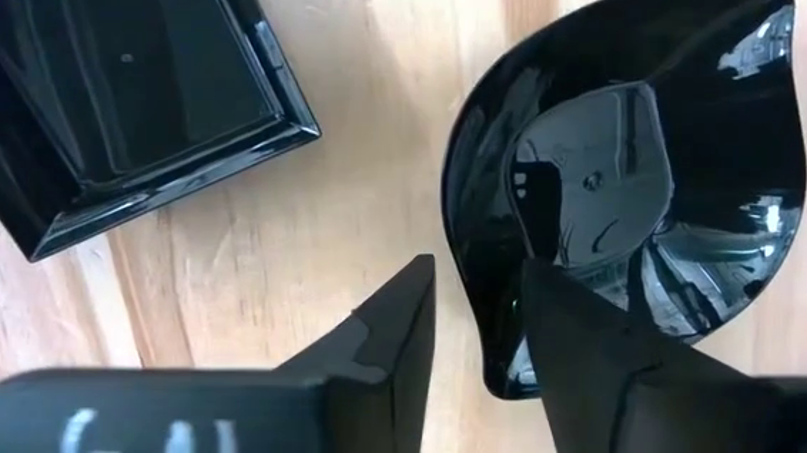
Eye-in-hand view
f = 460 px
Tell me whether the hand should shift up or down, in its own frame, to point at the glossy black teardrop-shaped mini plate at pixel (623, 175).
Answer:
up
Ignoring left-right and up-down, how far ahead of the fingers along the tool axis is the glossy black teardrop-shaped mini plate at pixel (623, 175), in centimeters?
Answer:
1.6 centimeters
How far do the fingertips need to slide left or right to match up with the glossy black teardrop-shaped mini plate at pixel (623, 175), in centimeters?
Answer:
3.5 centimeters to the right
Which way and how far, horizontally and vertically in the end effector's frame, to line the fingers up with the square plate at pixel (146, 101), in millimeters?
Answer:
77 millimeters to the left, then 41 millimeters up
